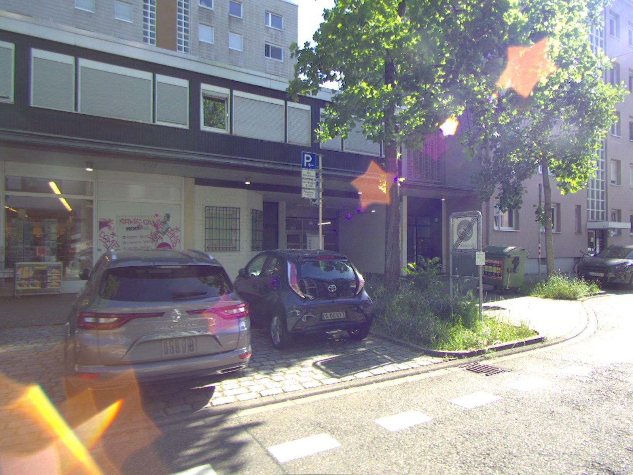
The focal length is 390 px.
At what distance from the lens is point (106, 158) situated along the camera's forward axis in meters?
10.3

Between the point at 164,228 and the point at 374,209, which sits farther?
the point at 374,209

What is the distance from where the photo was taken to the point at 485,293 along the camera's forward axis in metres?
11.8

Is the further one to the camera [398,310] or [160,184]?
[160,184]

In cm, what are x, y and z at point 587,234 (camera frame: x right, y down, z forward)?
(1586, -17, 2274)

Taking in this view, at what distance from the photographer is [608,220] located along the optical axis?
799 inches

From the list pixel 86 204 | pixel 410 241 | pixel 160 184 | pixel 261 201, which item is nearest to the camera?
pixel 86 204

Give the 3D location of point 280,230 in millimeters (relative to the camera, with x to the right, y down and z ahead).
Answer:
(-1605, -311, 17257)

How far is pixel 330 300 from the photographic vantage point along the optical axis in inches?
238

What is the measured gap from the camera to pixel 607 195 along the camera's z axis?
2236cm

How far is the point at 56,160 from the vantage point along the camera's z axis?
35.2ft

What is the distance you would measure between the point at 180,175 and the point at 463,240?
9.29 meters

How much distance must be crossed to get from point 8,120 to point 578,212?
24596 millimetres

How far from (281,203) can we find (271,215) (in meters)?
0.68

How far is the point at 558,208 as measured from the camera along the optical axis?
1984 cm

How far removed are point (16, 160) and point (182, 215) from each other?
177 inches

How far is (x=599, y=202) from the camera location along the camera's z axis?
22.2 metres

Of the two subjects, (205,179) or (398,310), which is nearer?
(398,310)

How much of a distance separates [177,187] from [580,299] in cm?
1287

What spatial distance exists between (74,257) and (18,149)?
131 inches

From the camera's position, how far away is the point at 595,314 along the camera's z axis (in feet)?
29.6

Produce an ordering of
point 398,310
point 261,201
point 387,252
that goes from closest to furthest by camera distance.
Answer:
point 398,310
point 387,252
point 261,201

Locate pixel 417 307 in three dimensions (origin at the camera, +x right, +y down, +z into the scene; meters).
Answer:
(1.82, 1.22, 7.01)
